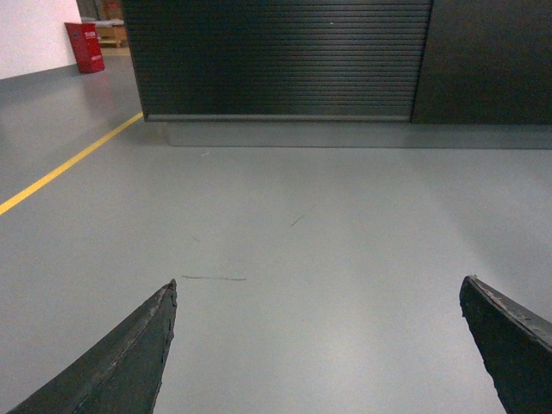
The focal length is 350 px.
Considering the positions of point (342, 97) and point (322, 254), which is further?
point (342, 97)

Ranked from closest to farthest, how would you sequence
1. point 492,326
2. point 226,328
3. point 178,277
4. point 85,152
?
point 492,326, point 226,328, point 178,277, point 85,152

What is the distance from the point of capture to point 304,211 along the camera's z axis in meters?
1.283

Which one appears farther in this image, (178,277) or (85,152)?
(85,152)

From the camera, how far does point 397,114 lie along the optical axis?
1615 millimetres

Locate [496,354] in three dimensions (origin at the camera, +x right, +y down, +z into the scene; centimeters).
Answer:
(5.1, 3.3, 8.2)

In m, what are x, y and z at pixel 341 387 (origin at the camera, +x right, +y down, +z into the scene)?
(0.117, 0.350, 0.692)

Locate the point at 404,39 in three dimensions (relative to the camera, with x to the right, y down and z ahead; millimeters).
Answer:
(517, -741, 1462)

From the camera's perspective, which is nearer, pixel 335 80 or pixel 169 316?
pixel 169 316

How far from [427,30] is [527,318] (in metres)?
1.656

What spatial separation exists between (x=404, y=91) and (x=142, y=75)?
3.932 feet

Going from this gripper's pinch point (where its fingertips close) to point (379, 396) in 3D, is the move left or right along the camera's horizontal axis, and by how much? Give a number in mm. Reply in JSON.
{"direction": "right", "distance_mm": 181}

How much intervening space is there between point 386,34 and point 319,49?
28.6cm

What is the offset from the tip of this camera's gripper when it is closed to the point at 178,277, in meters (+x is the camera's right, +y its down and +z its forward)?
(-0.303, 0.158, 0.879)

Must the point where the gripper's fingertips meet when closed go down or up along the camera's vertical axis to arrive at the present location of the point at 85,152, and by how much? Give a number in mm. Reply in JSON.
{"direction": "up", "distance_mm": 347}

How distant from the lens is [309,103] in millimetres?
1600

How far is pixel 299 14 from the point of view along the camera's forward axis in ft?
4.677

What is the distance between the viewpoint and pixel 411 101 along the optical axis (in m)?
1.585

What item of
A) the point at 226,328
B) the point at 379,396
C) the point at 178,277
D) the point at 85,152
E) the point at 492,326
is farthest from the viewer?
the point at 85,152

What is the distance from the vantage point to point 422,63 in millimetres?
1505

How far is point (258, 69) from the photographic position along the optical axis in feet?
5.044

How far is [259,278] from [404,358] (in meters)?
0.422

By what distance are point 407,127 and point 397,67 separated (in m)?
0.310

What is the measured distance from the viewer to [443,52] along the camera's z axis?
148.1 centimetres

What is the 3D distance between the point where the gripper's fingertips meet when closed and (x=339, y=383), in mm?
688

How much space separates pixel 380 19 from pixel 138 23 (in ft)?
3.366

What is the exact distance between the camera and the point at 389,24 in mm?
1434
